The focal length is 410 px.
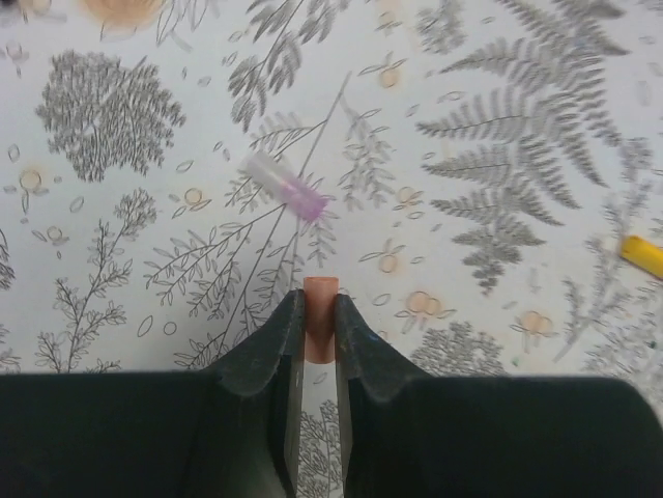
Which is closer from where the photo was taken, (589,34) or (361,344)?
(361,344)

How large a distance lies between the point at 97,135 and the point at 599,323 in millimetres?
262

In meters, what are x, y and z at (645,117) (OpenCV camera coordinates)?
(0.164, -0.069, 0.205)

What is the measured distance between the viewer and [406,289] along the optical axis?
0.198m

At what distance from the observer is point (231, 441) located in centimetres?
4.8

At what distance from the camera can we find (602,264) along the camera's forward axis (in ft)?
0.677

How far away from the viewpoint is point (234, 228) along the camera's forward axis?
0.622ft

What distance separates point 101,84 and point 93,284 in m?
0.091

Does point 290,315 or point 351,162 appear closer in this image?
point 290,315

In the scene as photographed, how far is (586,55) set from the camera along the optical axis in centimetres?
20.0

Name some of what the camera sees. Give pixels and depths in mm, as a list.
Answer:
- short orange-pink pen cap [319, 287]: 143 mm
- purple-ended cap [285, 187]: 191 mm

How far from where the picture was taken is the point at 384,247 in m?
0.196

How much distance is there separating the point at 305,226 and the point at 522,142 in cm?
11.5

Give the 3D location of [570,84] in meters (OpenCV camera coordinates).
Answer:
(0.123, -0.084, 0.200)

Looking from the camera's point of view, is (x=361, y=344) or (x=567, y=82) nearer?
(x=361, y=344)

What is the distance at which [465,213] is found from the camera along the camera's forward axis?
0.199 meters

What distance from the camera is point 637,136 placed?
20.5 cm

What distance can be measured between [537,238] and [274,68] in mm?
152
